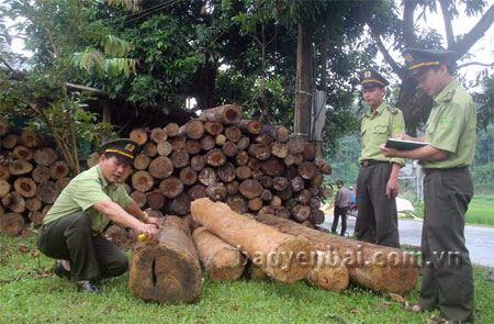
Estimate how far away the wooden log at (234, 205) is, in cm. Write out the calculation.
Endpoints: (228, 196), (246, 212)
Real size: about 34.0 cm
Apparent size = sqrt((246 - 228)^2 + (212 - 196)^2) = 24 px
Focal length: about 430 px
Distance = focal length * real size / apparent size = 430 * 34.0 / 24 = 609.2 cm
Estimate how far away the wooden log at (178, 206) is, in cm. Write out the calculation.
Endpoints: (182, 194), (182, 215)
Real size: about 29.7 cm
Apparent size = 215 - 194 = 21 px
Distance = focal length * real size / apparent size = 430 * 29.7 / 21 = 608.1 cm
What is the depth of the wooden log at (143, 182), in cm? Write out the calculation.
Endpoints: (131, 181), (154, 181)
Real size: about 31.2 cm
Apparent size = 154 - 131 = 23 px
Distance = focal length * real size / apparent size = 430 * 31.2 / 23 = 583.3 cm
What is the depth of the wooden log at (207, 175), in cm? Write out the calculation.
Endpoints: (198, 176), (217, 176)
Real size: about 26.8 cm
Apparent size = 217 - 198 = 19 px
Distance = focal length * real size / apparent size = 430 * 26.8 / 19 = 606.5 cm
